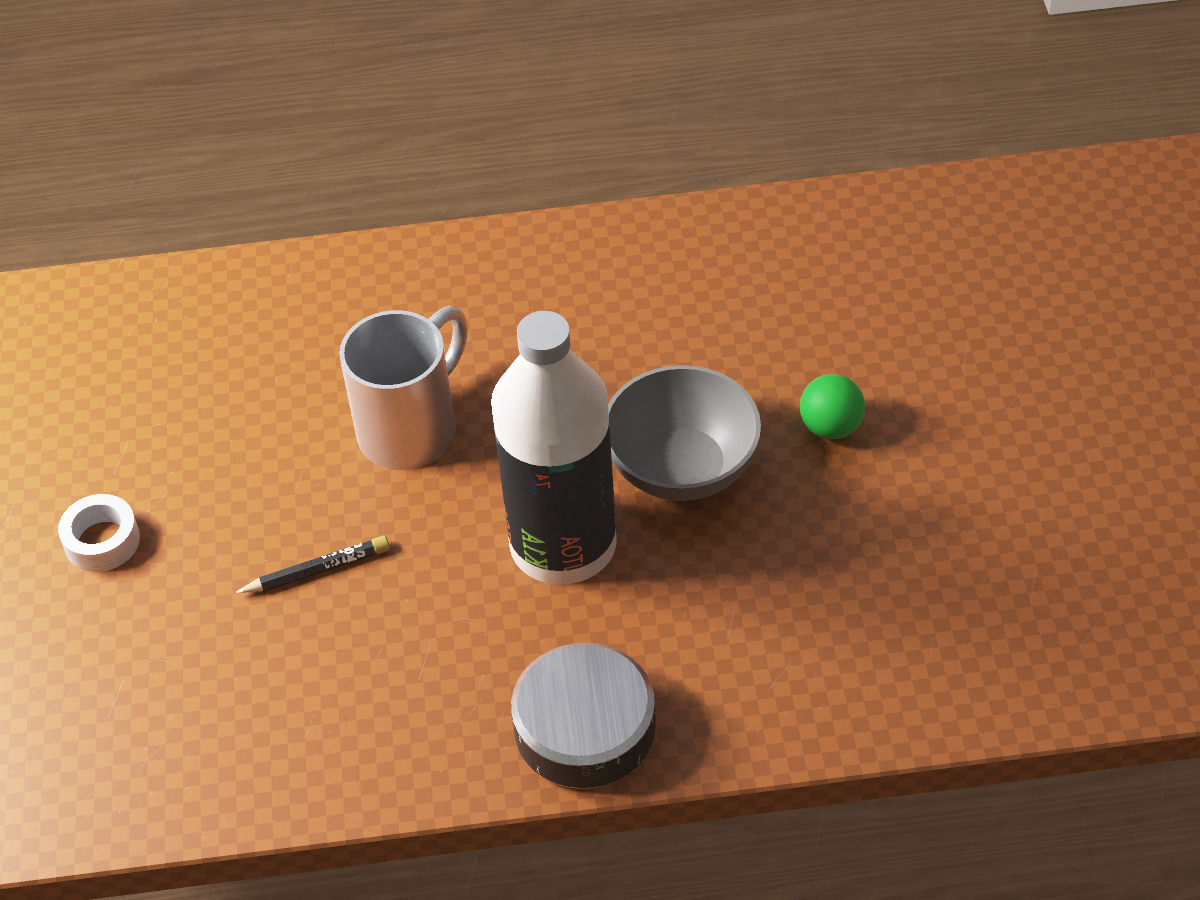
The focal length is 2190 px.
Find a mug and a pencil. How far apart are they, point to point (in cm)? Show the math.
Mug: at (409, 408), depth: about 140.5 cm
Pencil: at (318, 565), depth: about 139.5 cm
Offset across the image: about 11.5 cm
Depth offset = 140.5 - 139.5 = 1.0 cm
Distance = sqrt(offset across the image^2 + depth offset^2) = sqrt(11.5^2 + 1.0^2) = 11.5 cm
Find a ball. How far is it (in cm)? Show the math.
Pixel: (832, 406)
Opposite edges: (800, 406), (864, 406)
Apparent size = 864 - 800 = 64 px
Physical size: about 4.1 cm
Distance from the camera = focal length * physical size / apparent size = 2190 * 4.1 / 64 = 140.3 cm
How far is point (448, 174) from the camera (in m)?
2.578
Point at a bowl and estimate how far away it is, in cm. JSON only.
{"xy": [682, 432], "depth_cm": 145.6}
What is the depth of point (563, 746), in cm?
127.4
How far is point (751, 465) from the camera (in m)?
1.442
